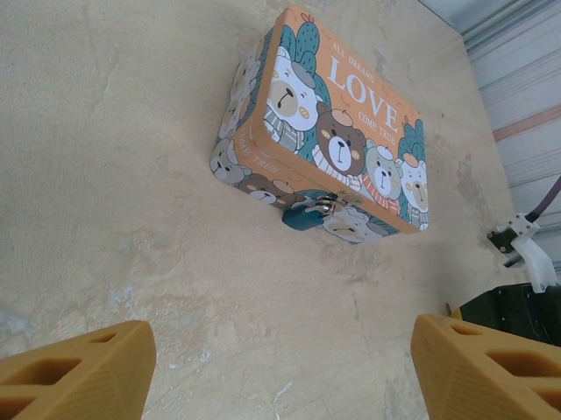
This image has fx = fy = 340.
If I want the jaws centered on the box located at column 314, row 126 vertically in the wrist view, how far up or down do I go, in meters? 0.021 meters up in the tool frame.
Does the box sit on the left-hand side of the gripper in this picture? Yes or no? no
How far should you strafe to line up with the tiny teal padlock, in meters? That's 0.018 meters right.
